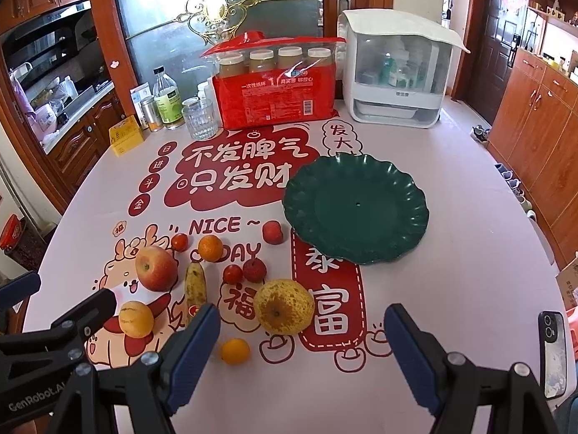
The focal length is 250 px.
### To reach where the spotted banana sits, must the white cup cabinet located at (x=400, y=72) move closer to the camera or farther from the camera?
closer

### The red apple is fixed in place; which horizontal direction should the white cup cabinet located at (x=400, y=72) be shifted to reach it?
left

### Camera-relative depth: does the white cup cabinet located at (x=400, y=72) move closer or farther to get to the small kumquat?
closer

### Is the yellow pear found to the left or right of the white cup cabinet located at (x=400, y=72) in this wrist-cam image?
left

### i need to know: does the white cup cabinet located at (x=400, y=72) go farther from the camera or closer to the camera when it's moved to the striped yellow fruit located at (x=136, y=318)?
closer

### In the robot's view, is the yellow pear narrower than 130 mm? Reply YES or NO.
YES.

